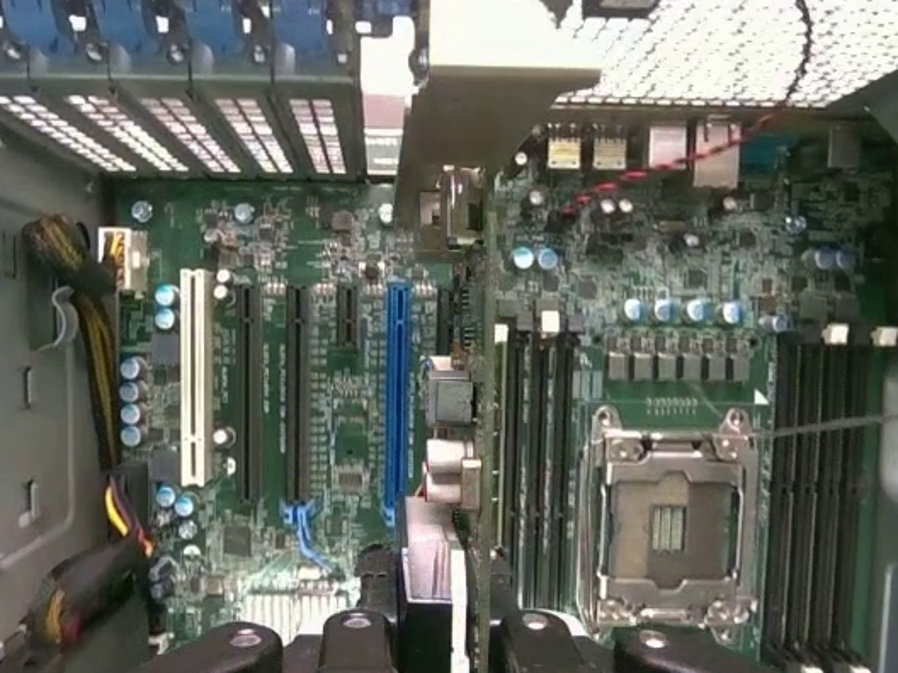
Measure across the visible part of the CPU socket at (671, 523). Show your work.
Actual span: about 7.4 cm
Edge pixels: (585, 521), (755, 525)
Apparent span = sqrt((755 - 585)^2 + (525 - 521)^2) = 170 px
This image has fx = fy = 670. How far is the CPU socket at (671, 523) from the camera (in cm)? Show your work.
Depth = focal length * actual span / apparent span = 670 * 7.4 / 170 = 29.2 cm
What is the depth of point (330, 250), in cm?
27.5
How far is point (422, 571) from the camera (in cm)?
12.3
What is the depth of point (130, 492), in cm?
25.9
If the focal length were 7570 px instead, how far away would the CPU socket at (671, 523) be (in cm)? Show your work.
Depth = focal length * actual span / apparent span = 7570 * 7.4 / 170 = 329.5 cm
